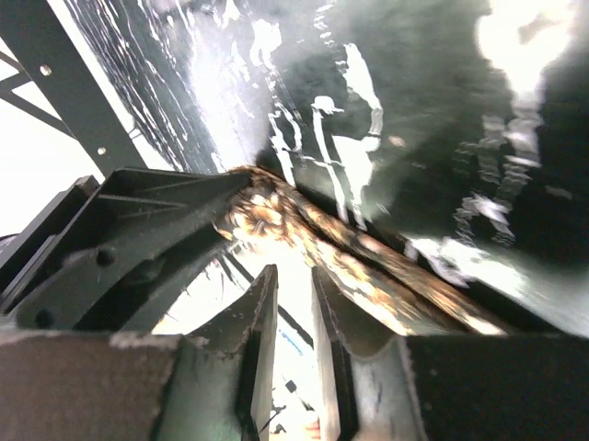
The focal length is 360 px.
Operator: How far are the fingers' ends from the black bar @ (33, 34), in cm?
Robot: That's about 35.6 cm.
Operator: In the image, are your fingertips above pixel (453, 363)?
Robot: Yes.
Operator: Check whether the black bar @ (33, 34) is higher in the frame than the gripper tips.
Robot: Yes.
